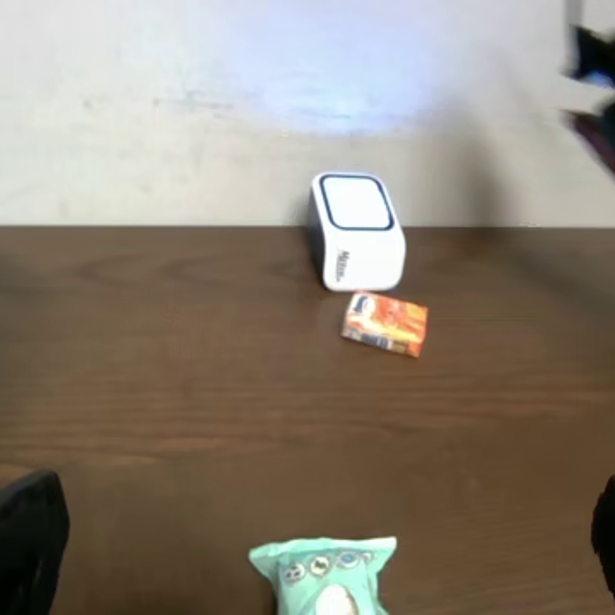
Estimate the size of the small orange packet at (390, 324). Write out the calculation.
Real span ≈ 7.7 cm
Opposite edges: (345, 313), (423, 332)
Apparent span = √((423 − 345)² + (332 − 313)²) = 80 px
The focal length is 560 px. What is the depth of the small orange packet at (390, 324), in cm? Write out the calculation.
Distance = focal length × real span ÷ apparent span = 560 × 7.7 ÷ 80 = 53.9 cm
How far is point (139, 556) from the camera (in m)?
0.327
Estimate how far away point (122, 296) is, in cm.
53.4
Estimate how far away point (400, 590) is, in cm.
33.3
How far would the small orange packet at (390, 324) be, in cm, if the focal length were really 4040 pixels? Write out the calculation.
Distance = focal length × real span ÷ apparent span = 4040 × 7.7 ÷ 80 = 388.9 cm
